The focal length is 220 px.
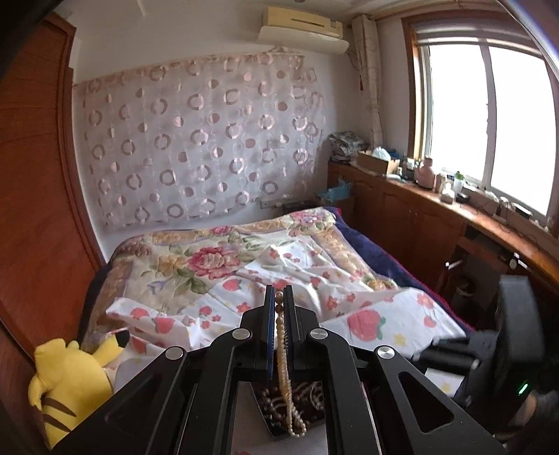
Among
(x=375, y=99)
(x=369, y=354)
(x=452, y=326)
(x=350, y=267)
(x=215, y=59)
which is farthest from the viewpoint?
(x=375, y=99)

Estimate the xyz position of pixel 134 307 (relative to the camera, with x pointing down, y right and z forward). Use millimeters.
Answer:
(262, -553, 654)

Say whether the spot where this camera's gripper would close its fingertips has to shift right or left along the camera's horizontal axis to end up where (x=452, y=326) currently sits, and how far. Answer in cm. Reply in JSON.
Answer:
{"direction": "right", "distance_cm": 37.7}

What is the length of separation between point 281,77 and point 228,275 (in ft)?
5.827

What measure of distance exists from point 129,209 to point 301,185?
5.609ft

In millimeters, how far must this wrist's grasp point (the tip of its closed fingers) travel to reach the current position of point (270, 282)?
730

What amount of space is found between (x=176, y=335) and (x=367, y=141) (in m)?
2.251

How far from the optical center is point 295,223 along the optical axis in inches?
52.70

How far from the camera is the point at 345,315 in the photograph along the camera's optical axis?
0.397 meters

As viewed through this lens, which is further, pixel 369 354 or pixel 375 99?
pixel 375 99

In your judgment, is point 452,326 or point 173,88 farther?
point 173,88

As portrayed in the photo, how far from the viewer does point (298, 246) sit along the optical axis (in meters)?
1.129

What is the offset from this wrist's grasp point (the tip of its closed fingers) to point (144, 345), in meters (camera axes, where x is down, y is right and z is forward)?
(0.295, -0.414, 0.376)

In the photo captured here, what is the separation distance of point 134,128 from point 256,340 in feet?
6.573

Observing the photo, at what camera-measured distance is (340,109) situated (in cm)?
191.3

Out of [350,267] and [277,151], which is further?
[277,151]

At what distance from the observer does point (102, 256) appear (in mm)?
1649

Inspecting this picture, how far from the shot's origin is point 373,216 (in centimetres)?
172.0

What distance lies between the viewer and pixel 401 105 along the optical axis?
1482 millimetres

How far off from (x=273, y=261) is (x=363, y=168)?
4.279 ft

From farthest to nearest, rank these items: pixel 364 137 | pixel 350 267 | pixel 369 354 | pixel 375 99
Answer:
pixel 364 137 → pixel 375 99 → pixel 350 267 → pixel 369 354

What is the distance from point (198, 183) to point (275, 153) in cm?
76.0

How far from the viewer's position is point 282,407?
22.2cm

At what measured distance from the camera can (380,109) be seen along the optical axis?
5.584 feet

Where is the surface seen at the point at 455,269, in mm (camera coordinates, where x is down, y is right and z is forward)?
(161, 911, 832)

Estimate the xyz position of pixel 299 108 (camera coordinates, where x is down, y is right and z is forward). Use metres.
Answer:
(-1.225, 0.194, 1.770)

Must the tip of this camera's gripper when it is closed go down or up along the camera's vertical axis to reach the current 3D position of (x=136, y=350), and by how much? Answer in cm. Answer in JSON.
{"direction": "down", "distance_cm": 30.6}
